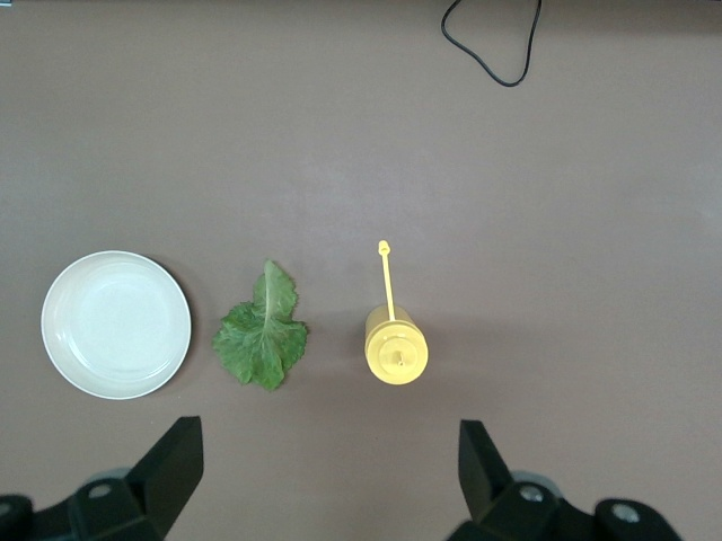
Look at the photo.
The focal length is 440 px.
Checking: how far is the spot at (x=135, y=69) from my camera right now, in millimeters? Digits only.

582

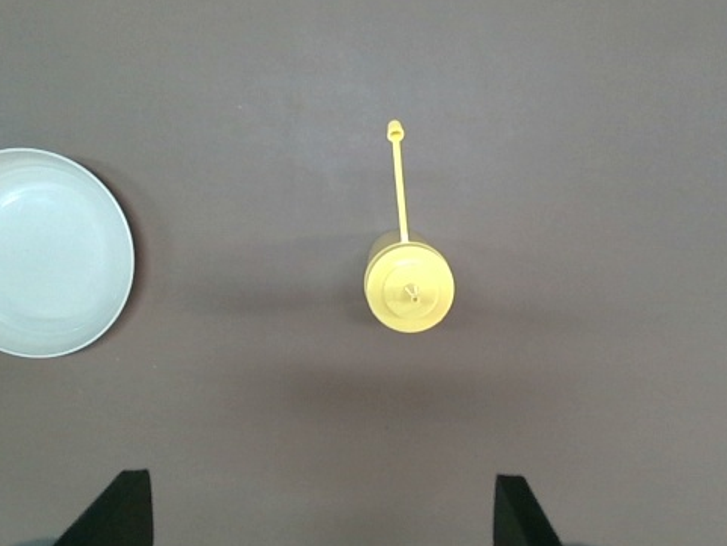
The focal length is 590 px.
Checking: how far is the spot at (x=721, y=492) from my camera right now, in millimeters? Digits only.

587

